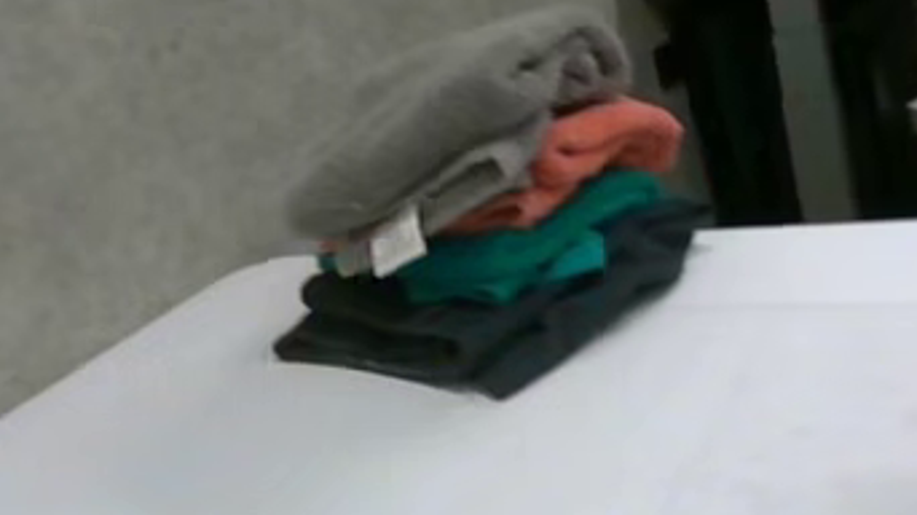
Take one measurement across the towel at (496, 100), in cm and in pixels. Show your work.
True span ≈ 23.2 cm
Opposite edges: (290, 211), (616, 37)
Apparent span = √((616 - 290)² + (211 - 37)²) = 370 px
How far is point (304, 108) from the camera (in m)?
1.077
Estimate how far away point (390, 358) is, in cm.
66.4
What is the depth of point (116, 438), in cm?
67.3
